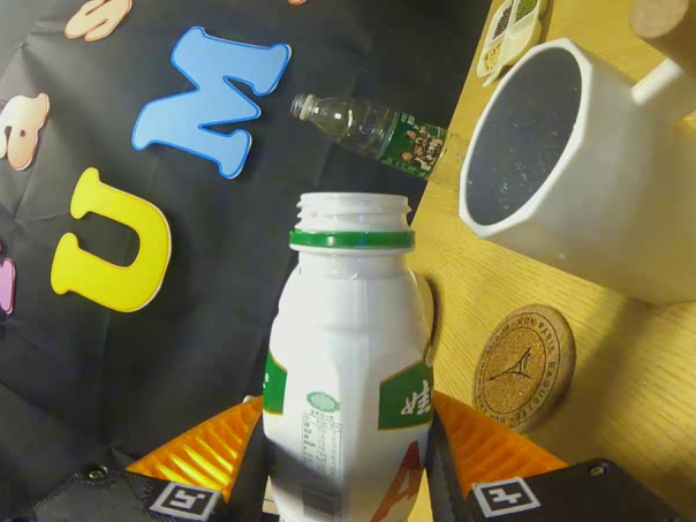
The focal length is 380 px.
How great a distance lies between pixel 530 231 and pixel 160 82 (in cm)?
92.8

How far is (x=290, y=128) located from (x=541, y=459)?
2.556 ft

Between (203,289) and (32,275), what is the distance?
0.539 meters

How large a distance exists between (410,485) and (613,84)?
144 mm

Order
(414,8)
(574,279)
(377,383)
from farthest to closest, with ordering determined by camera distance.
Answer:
1. (414,8)
2. (574,279)
3. (377,383)

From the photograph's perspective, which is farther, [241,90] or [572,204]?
[241,90]

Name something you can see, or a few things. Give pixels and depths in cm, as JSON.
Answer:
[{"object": "dark tower drawing", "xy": [523, 365], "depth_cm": 17.0}, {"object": "green label", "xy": [414, 145], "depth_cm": 31.3}]

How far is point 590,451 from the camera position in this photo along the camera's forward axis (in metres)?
0.104

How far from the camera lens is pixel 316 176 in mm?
750

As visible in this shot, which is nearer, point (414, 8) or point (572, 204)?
point (572, 204)

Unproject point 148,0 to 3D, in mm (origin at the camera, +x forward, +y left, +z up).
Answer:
(668, 551, 798)

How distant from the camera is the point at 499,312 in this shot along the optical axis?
0.234 metres

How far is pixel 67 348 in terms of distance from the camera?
75.8cm

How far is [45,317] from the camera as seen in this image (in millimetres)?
754

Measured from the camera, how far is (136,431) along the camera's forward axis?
2.530 feet

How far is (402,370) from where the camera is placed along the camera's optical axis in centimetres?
10.1

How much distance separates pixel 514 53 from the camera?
13.23 inches

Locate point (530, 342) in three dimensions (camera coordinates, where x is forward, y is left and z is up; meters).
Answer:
(0.175, -0.094, -0.049)
